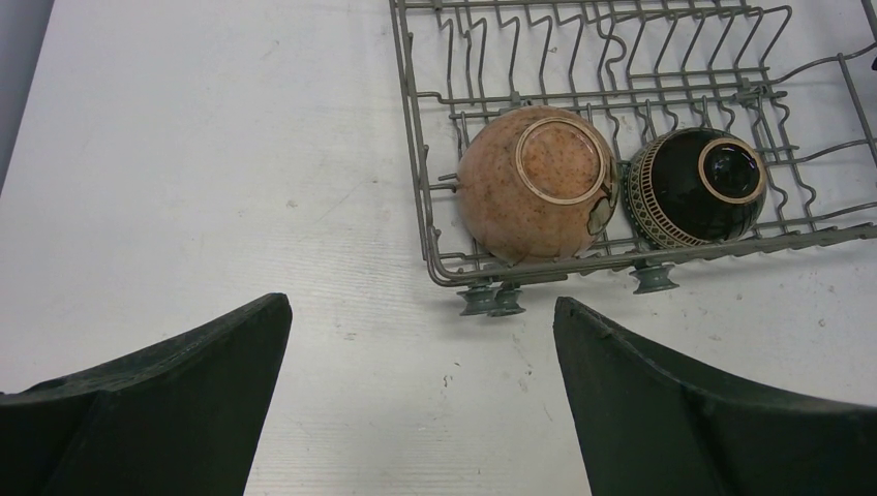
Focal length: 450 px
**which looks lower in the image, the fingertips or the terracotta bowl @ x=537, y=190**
The fingertips

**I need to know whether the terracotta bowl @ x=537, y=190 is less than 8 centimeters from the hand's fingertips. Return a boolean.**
False

